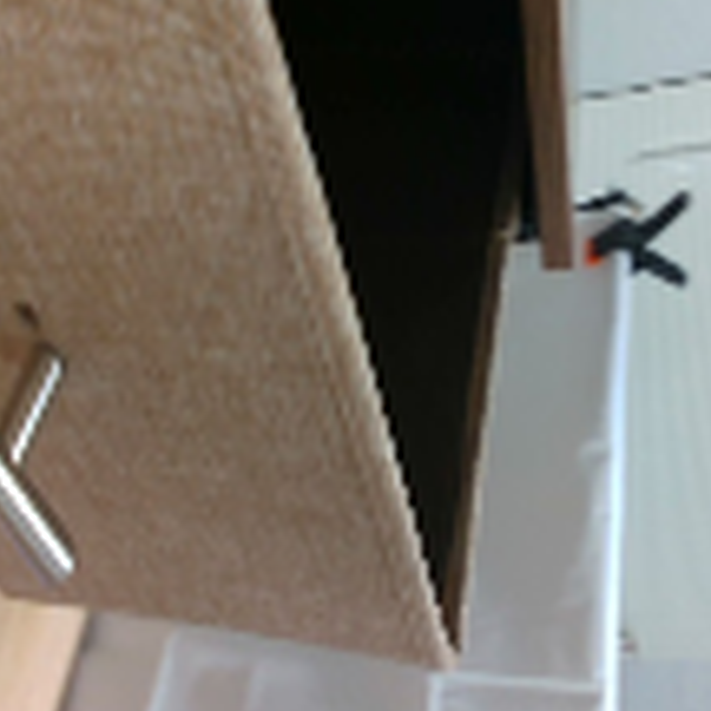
Locate a black clamp with one point.
(x=635, y=233)
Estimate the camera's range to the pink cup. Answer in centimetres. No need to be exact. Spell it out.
Can't see any pink cup
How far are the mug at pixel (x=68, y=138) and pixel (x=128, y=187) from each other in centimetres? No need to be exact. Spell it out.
Can't see any mug
